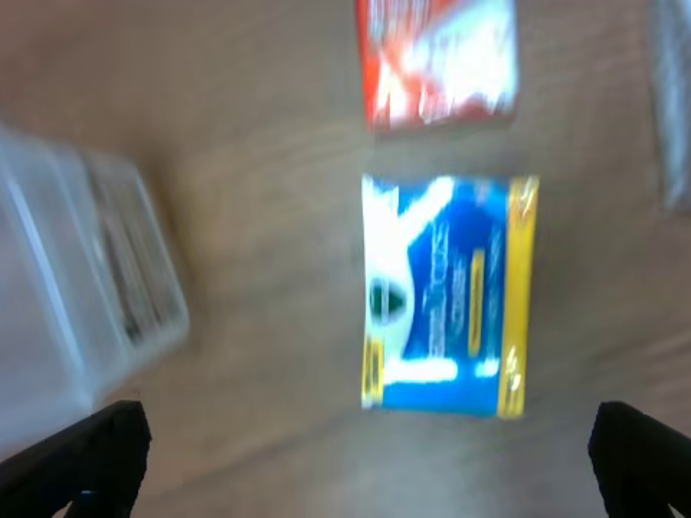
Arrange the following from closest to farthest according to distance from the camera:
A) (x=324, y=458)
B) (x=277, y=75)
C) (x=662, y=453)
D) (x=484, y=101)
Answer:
(x=662, y=453) < (x=484, y=101) < (x=277, y=75) < (x=324, y=458)

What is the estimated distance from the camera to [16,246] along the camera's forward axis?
1.004 feet

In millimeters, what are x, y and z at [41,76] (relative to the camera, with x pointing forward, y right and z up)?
(287, -184, 110)

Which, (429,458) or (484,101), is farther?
(429,458)

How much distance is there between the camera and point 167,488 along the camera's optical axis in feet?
1.009

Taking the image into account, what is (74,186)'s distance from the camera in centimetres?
19.8

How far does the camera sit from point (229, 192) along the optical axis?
0.271 metres

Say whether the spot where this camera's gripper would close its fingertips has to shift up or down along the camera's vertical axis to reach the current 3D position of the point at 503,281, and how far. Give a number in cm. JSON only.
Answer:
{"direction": "up", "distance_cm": 2.4}

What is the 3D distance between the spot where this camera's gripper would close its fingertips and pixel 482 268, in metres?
0.138

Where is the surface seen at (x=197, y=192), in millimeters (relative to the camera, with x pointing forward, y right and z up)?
(275, -86, 39)

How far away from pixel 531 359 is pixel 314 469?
145 millimetres

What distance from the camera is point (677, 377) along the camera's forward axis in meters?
0.233

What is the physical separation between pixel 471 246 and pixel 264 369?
0.145 metres

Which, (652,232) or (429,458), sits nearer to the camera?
(652,232)

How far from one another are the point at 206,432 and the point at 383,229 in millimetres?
177

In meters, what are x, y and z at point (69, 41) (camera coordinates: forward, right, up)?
(0.280, -0.163, 0.129)

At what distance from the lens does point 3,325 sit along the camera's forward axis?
12.46 inches

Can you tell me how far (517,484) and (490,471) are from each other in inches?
0.65

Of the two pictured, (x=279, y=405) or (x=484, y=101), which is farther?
(x=279, y=405)

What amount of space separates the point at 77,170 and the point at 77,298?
0.198 ft

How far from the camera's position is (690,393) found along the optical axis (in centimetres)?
23.3

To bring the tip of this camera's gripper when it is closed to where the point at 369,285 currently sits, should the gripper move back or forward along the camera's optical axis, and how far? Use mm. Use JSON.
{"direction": "forward", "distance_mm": 133}

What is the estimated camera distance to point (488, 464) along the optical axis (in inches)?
10.26

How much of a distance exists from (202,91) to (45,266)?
0.144 meters

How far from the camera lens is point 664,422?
237 mm

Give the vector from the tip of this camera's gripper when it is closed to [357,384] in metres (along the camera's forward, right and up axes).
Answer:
(0.176, 0.004, -0.038)

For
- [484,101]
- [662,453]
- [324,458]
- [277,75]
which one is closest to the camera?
[662,453]
